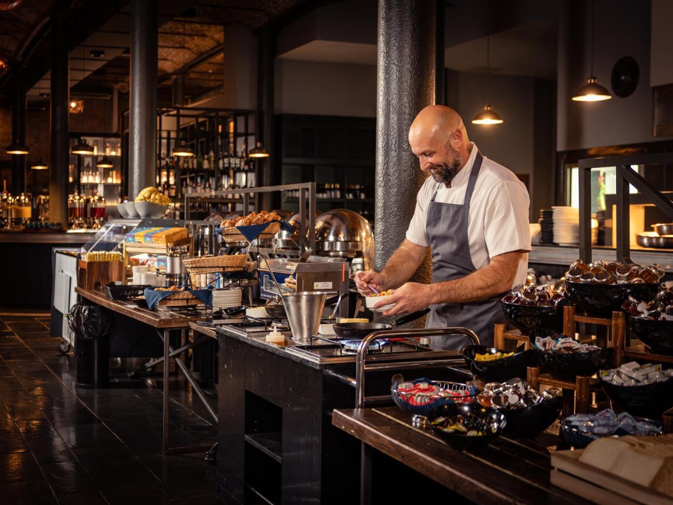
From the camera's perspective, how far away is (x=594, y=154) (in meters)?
10.2

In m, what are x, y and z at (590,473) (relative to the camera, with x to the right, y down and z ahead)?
(0.49, 0.43, 1.59)

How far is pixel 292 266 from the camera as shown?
4024 millimetres

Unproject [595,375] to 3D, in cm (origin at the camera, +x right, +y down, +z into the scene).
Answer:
(72, 34, 229)

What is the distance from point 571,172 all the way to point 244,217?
259 inches

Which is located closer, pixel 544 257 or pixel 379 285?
pixel 379 285

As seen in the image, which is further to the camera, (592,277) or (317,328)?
(317,328)

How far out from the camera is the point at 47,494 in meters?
3.81

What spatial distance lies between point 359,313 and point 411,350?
1.00 metres

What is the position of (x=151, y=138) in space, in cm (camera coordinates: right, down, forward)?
(-229, -141, 1016)

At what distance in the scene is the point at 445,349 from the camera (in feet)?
9.25

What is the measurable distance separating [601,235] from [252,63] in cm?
859

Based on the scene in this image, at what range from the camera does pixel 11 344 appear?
331 inches

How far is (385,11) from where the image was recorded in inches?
169

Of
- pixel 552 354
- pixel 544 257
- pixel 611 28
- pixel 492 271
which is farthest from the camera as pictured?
pixel 611 28

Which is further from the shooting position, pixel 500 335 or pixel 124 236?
pixel 124 236

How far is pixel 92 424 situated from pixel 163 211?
2.39 meters

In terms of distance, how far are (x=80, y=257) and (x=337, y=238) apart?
2.24 meters

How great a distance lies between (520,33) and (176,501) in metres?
9.02

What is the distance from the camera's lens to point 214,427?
16.7 ft

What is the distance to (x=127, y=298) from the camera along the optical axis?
5.25 meters

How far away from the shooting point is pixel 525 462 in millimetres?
1835

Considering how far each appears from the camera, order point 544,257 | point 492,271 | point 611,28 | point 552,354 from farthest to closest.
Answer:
point 611,28, point 544,257, point 492,271, point 552,354
